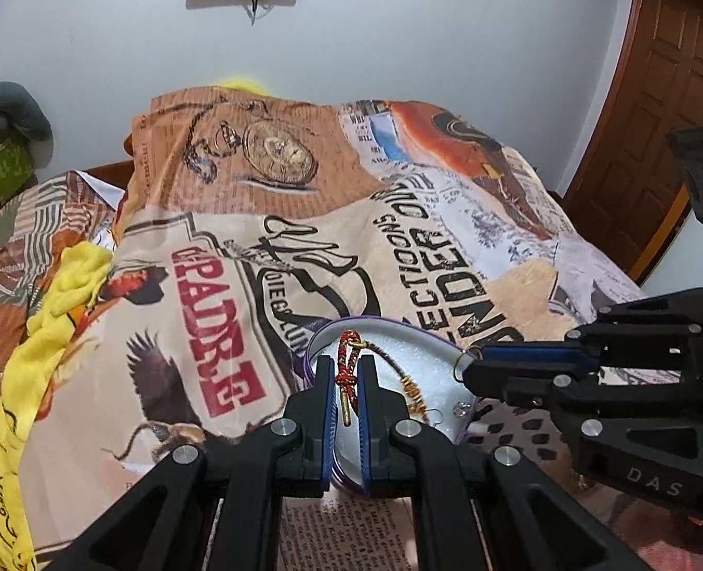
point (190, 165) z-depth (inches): 14
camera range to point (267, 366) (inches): 7
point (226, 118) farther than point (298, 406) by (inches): 12
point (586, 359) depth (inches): 4
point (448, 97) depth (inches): 50
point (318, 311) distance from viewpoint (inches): 8
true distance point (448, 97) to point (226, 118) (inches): 50
